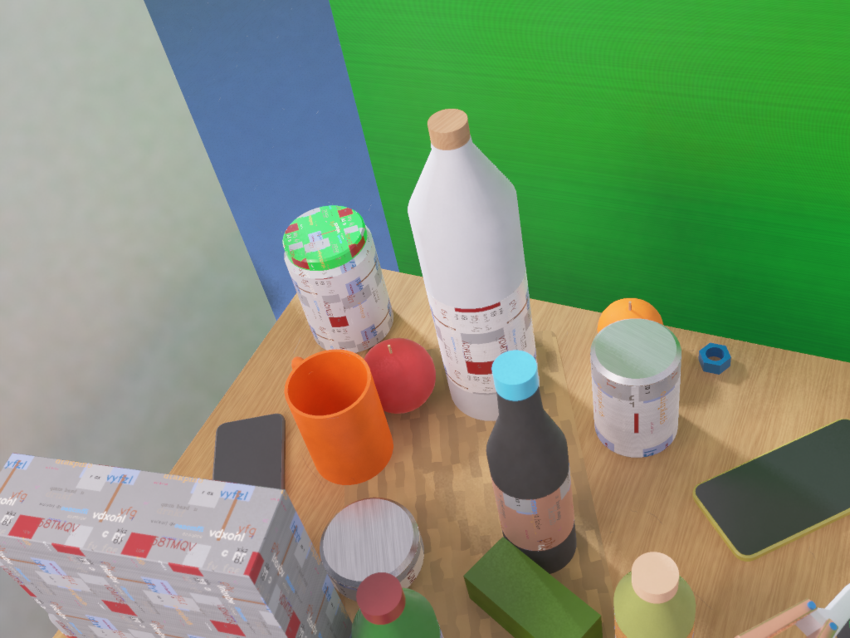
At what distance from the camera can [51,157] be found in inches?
33.49

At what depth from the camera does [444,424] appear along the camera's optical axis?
88.3 centimetres

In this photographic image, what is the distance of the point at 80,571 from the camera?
567 mm

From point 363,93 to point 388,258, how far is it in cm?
116.4

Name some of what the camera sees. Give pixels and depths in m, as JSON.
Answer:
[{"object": "can", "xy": [371, 544], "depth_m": 0.767}]

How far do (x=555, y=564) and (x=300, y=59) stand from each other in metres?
2.493

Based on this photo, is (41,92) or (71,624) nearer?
(71,624)

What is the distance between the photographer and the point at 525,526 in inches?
27.87

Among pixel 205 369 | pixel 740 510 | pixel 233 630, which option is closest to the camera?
pixel 233 630

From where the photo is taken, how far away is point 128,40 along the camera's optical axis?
2.978 ft

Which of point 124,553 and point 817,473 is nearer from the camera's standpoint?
point 124,553

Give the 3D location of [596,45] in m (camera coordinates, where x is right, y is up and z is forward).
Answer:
(0.169, 0.269, 0.909)

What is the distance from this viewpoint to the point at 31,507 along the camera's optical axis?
0.567 m

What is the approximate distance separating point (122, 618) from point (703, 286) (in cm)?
74.3

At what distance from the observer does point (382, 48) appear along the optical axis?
1025 mm

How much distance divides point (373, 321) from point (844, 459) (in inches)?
17.83

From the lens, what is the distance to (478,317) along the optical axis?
0.773 metres

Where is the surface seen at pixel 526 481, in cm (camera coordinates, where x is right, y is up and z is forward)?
(7.3, -11.6, 66.2)
